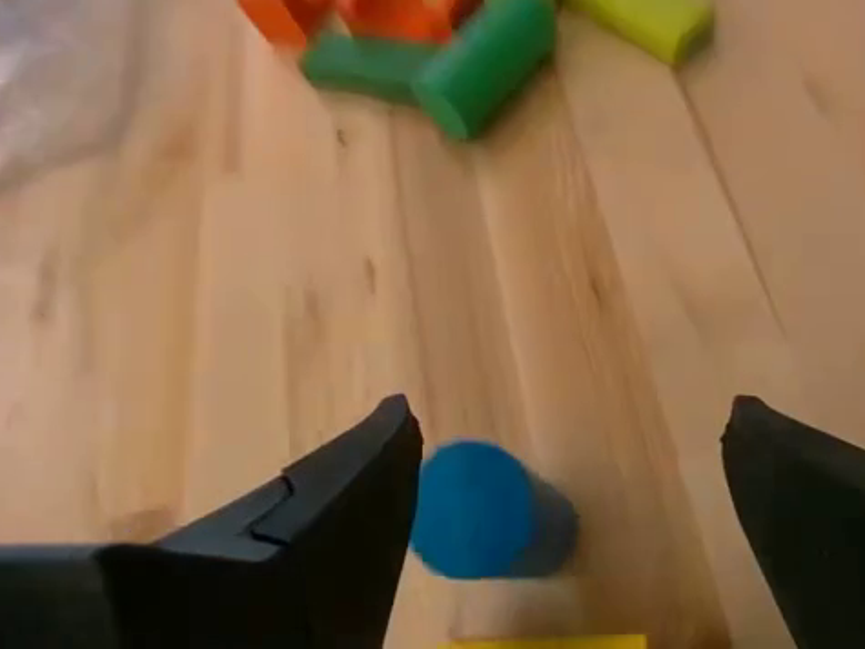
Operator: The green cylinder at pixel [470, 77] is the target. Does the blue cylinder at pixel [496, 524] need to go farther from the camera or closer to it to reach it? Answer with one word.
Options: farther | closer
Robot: farther
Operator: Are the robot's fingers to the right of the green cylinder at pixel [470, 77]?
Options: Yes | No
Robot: Yes
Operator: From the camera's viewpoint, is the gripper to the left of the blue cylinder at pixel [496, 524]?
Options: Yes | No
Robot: No
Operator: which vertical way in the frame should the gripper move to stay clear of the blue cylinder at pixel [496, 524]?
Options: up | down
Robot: up
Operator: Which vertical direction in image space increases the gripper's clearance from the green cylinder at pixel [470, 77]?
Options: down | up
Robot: down
